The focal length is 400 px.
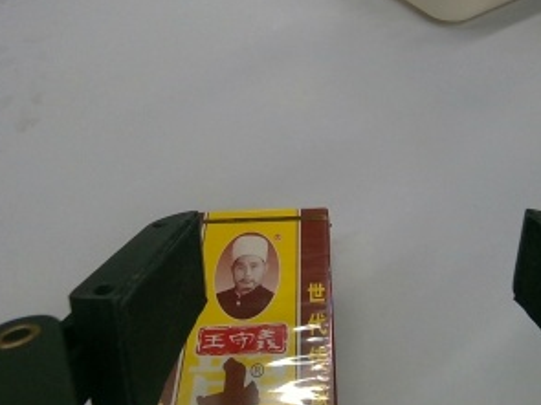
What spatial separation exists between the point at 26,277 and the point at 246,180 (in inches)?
3.98

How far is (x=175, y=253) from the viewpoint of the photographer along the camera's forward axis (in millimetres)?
83

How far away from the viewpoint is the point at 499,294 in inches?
5.69

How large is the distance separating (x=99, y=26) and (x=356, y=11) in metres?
0.181

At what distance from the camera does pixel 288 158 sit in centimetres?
20.1

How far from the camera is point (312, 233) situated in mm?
146

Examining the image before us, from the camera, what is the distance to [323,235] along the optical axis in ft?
0.475

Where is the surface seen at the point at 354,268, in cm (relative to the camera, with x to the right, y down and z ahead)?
(3.5, 2.7, 16.0)

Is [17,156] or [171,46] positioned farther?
[171,46]

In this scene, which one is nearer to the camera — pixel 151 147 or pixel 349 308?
pixel 349 308

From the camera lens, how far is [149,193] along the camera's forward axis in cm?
19.8

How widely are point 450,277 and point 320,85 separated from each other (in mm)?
135

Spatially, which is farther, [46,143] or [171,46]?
[171,46]

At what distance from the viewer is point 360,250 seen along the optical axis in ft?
0.540

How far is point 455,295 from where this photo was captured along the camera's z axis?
14.7 centimetres

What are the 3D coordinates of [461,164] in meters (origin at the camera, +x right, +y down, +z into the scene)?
(0.093, -0.019, 0.185)

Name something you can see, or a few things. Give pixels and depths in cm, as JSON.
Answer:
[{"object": "printed portrait label", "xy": [263, 327], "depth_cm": 12.7}]

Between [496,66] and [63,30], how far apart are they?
292mm
